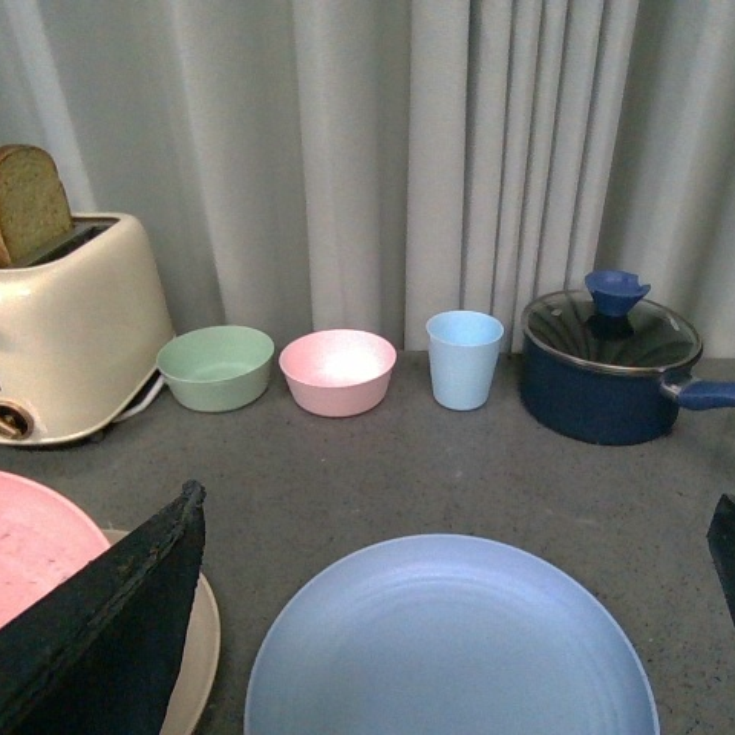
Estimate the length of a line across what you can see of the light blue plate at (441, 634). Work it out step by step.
Actual size ≈ 20.9 cm
Endpoints: (268, 634), (623, 634)
Size in the image = 623 - 268 = 355 px
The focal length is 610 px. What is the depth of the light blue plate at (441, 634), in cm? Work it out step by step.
Depth = focal length * actual size / size in the image = 610 * 20.9 / 355 = 35.9 cm
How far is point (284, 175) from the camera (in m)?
0.65
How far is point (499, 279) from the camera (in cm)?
65.6
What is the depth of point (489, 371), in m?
0.59
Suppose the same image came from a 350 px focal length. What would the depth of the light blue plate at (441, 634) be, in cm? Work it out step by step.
Depth = focal length * actual size / size in the image = 350 * 20.9 / 355 = 20.6 cm
